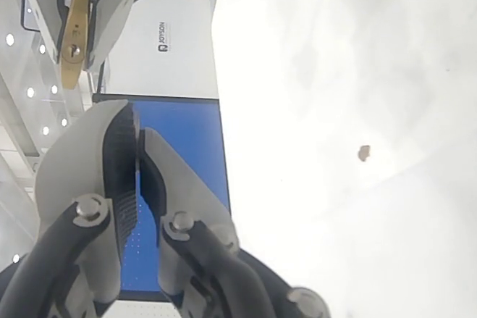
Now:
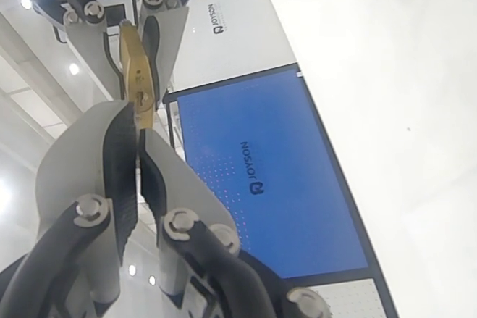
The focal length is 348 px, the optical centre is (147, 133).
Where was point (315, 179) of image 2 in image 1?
hidden
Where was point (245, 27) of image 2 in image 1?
[186, 53]
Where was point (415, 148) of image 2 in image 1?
[284, 195]
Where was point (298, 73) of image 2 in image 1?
[217, 108]
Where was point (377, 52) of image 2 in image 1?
[277, 113]
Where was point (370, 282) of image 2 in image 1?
hidden
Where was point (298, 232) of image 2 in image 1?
hidden
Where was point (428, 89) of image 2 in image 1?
[302, 152]
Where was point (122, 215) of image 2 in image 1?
on the gripper
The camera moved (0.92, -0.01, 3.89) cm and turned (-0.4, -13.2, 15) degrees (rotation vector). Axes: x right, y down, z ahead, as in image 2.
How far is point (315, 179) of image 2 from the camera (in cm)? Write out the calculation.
In image 1: hidden, so can't triangulate
Estimated depth ≈ 214.8 cm
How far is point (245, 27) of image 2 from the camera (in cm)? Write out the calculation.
In image 1: (186, 53)
Lens distortion: small
Corrected for the turn = (186, 53) rotated by (0.4, 13.2, -15) degrees = (246, 28)
Shift in x = 246 - 245 = 1 px, too small to triangulate
Estimated depth ≈ 290.7 cm
